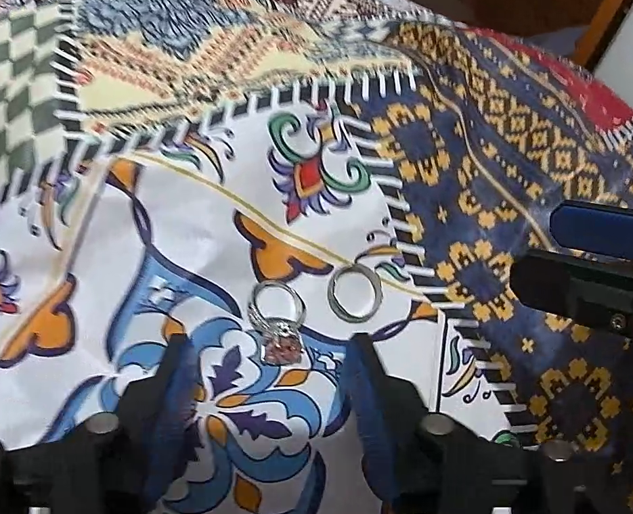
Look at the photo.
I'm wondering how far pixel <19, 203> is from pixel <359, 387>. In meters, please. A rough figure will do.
0.13 m
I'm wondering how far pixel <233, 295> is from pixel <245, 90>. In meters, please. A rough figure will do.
0.09 m
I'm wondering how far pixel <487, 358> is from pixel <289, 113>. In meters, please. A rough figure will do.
0.12 m
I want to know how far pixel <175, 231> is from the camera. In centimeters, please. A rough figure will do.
14 cm
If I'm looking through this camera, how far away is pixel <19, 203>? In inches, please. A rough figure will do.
5 in
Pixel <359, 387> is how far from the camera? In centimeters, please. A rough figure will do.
10 cm
